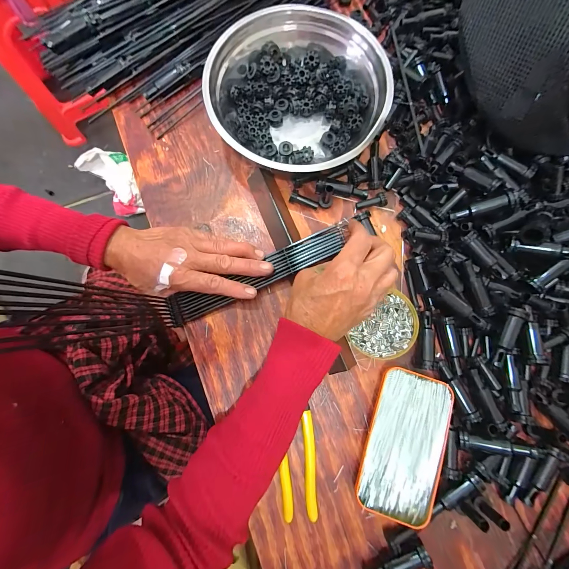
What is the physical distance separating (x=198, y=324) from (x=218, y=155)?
0.230 meters

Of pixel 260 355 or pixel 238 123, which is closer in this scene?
pixel 260 355

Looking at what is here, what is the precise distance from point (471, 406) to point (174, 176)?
45.0 cm

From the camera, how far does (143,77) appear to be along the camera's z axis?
0.387 meters

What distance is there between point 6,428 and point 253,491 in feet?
0.678

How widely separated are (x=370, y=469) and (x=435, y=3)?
0.619 m

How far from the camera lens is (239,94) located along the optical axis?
0.366 meters

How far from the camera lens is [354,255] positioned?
0.262 metres

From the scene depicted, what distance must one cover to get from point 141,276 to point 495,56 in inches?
18.49

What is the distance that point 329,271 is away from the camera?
0.853 ft

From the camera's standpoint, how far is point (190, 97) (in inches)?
15.35

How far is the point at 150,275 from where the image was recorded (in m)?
0.312

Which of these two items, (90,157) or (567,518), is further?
(90,157)

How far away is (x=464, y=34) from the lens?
12.65 inches

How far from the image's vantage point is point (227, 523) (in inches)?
9.33

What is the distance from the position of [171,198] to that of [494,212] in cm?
40.2

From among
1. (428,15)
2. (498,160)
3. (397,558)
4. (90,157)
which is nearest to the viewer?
(397,558)

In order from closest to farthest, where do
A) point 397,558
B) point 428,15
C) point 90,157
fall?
1. point 397,558
2. point 428,15
3. point 90,157

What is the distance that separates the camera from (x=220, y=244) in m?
0.315

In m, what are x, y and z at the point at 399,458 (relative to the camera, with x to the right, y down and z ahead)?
(0.120, 0.182, 0.291)

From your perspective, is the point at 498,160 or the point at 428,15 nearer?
the point at 498,160

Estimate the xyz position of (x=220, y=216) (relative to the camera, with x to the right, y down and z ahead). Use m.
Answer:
(-0.083, -0.089, 0.359)

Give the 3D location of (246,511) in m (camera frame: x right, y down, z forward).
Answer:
(-0.034, 0.203, 0.247)
